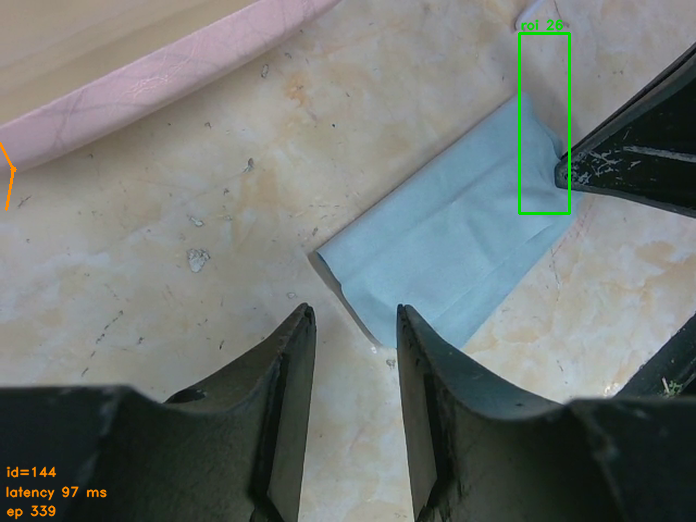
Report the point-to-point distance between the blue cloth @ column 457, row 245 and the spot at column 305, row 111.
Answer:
roughly 0.091 metres
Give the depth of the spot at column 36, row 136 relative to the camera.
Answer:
roughly 0.107 metres
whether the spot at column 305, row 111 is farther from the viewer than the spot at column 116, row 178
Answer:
yes
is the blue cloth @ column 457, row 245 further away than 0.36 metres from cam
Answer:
no
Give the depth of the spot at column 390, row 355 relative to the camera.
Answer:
roughly 0.182 metres
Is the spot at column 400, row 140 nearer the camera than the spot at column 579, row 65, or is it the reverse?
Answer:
the spot at column 400, row 140
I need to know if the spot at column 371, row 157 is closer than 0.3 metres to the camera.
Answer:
yes
